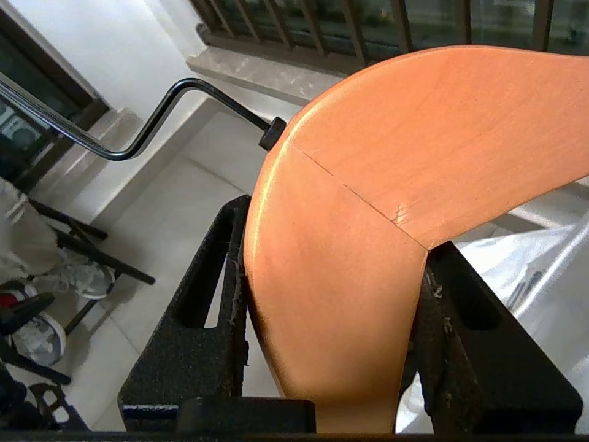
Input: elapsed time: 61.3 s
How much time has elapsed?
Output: 61.3 seconds have elapsed.
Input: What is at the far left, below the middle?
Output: It's the lower legs and sneakers of a person who seems to be seated.
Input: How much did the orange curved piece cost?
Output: The photo doesn't show what it cost, so I can't tell.
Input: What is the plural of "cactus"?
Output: Cacti or cactuses
Input: Calculate the distance from the shoe at pixel <81, 275> to the point at <319, 77>. [feet] Roughly is fine.
Output: 3
Input: Distance from the point at <49, 196> to the point at <98, 390> in feet? Roughly is fine.
Output: 2
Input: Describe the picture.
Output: A black gripper holds a smooth, curved orange piece with a seam across it, above a pale tiled floor with a person's legs and sneakers at the left and a barred window at the top.
